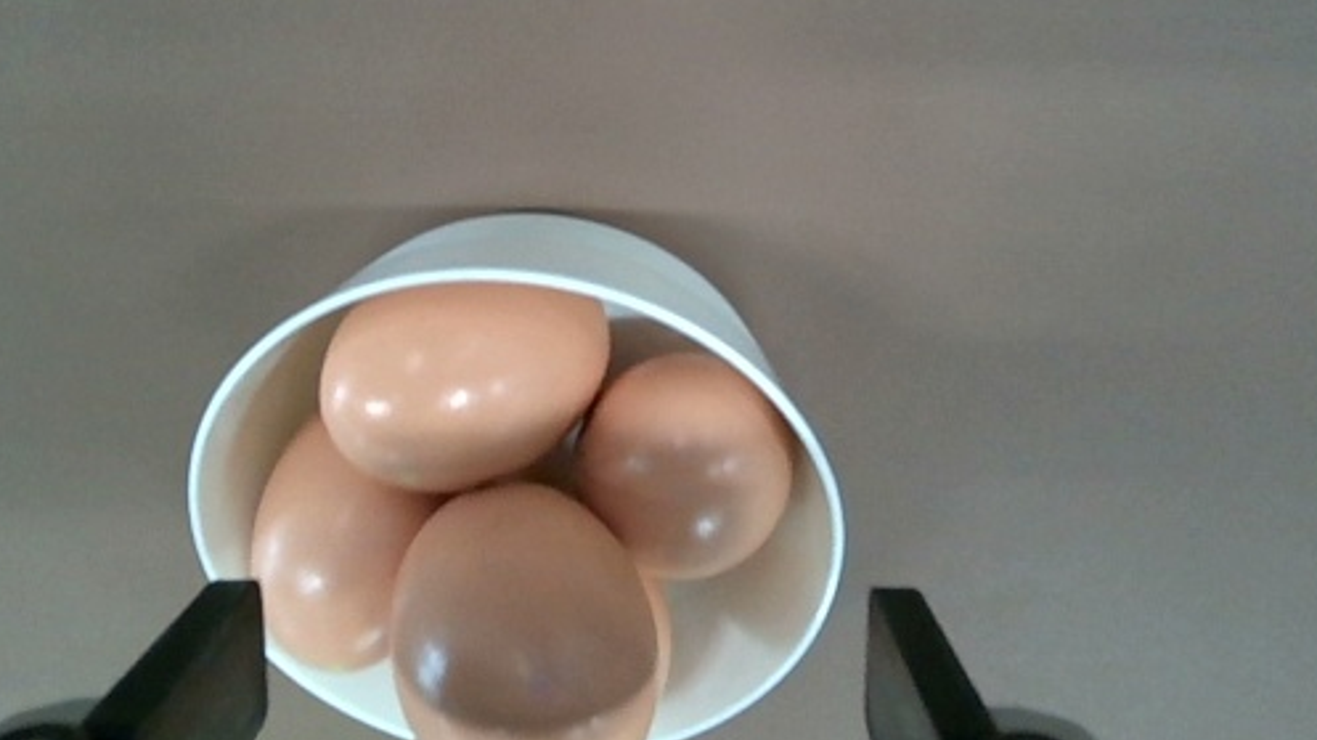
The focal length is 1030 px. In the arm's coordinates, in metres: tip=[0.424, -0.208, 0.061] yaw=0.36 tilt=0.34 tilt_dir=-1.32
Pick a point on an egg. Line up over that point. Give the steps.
Egg: at (528, 648)
Going straight down, the gripper lands at: (579, 567)
Offset right in the image ~ -0.008 m
Offset up in the image ~ -0.007 m
Image right, in the arm's axes = (cos(yaw), sin(yaw)) = (cos(0.36), sin(0.36)) = (0.936, 0.352)
Image up, in the arm's axes = (-sin(yaw), cos(yaw)) = (-0.352, 0.936)
Move = offset right * image right + offset up * image up = -0.008 * (0.936, 0.352) + (-0.007) * (-0.352, 0.936) = (-0.005, -0.009) m
New position = tip + move = (0.424, -0.208) + (-0.005, -0.009) = (0.419, -0.217) m
Length of the move = sqrt((-0.005)**2 + (-0.009)**2) = 0.010 m
Lined up before moving (within 0.02 m)? 0.010 < 0.02, so yes
